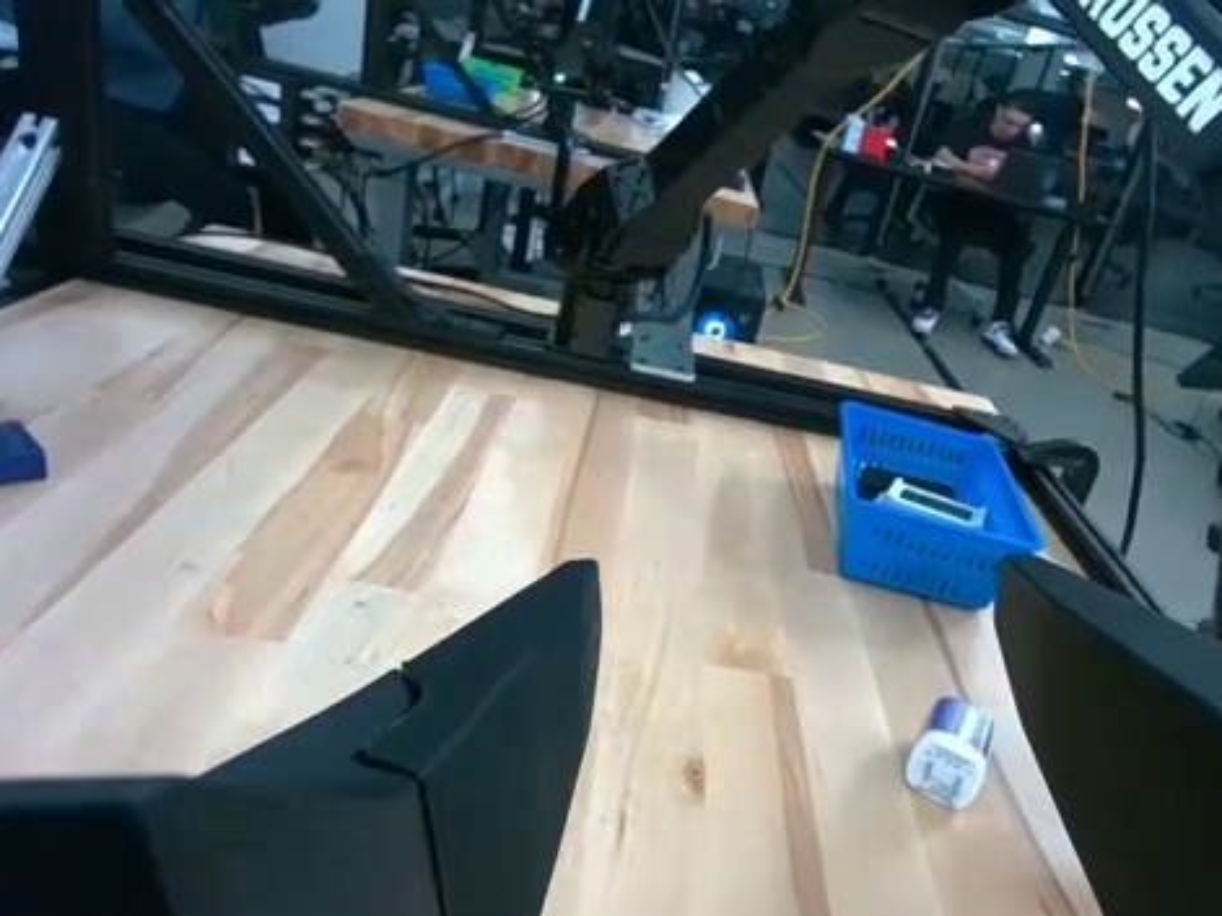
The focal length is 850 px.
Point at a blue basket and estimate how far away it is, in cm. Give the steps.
Location: (909, 554)
Edges: (838, 487), (1042, 538)
Size in pixels = sqrt((1042 - 838)^2 + (538 - 487)^2) = 210 px
True size: about 11.9 cm
Depth = focal length * true size / size in pixels = 850 * 11.9 / 210 = 48.2 cm
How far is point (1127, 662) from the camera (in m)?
0.077
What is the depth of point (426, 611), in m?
0.382
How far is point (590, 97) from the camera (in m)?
1.664
